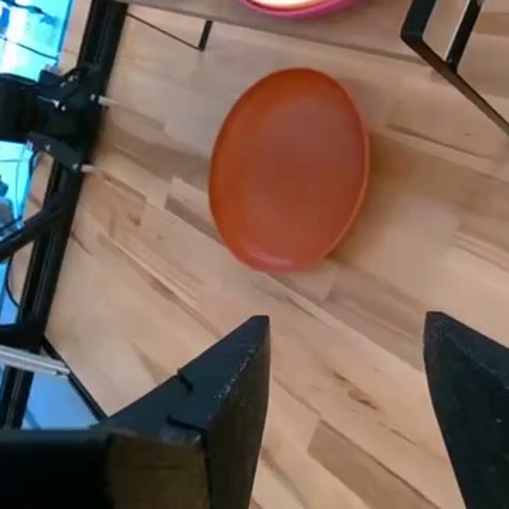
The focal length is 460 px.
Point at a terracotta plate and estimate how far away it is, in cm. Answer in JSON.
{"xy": [290, 149], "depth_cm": 45.4}
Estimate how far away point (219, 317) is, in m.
0.522
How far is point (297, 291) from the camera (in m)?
0.456
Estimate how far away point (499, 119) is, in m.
0.299
